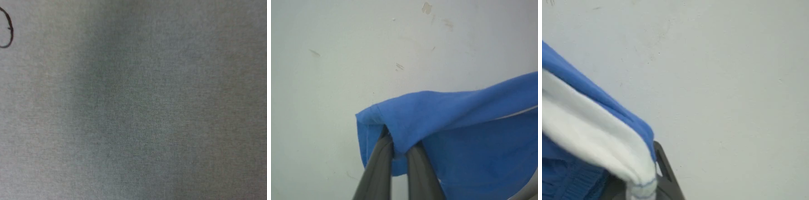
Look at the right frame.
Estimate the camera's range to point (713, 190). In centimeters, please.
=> 23.6 cm
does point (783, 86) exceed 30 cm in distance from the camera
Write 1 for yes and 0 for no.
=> 0
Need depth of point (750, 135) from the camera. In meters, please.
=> 0.236 m
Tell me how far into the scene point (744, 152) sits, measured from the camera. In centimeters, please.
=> 23.5 cm
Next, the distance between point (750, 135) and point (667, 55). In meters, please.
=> 0.119 m
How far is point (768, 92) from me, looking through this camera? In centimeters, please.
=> 23.6 cm
